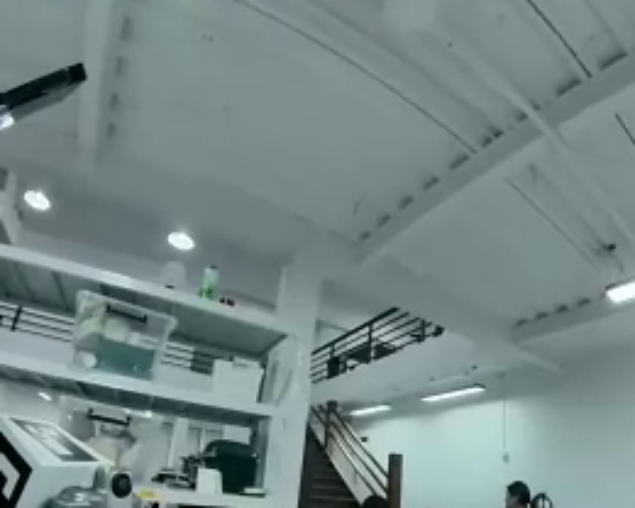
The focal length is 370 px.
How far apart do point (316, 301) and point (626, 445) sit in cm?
370.9

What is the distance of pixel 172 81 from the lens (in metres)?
2.039

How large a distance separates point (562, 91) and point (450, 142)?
651 mm

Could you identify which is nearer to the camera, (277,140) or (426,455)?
(277,140)

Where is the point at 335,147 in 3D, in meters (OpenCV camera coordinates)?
(0.095, -0.623, 2.280)

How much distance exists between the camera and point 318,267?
8.949 ft

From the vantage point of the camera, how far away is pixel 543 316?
3.321m

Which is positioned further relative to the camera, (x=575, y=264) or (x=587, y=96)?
(x=575, y=264)

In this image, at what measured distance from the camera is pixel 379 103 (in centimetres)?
198.5

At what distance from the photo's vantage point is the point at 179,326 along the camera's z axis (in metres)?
1.963

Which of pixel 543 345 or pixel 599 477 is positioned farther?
pixel 543 345

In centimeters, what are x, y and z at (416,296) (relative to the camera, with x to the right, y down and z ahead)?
(83.8, 34.1, 311.5)

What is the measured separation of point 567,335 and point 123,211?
4.548 meters

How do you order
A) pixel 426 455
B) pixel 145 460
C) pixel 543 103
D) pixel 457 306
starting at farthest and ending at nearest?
1. pixel 426 455
2. pixel 457 306
3. pixel 543 103
4. pixel 145 460

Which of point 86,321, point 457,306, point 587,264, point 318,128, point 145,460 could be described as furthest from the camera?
point 457,306

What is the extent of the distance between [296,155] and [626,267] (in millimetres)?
2606

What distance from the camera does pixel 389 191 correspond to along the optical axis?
97.97 inches

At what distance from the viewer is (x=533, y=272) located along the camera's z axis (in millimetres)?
2800

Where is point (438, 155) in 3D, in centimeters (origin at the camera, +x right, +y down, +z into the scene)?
(67.1, -60.0, 216.2)

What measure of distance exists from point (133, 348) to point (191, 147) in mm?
1371

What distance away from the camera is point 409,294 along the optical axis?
3.078m

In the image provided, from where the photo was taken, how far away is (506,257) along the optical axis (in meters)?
2.749

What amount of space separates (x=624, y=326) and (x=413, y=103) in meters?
3.306
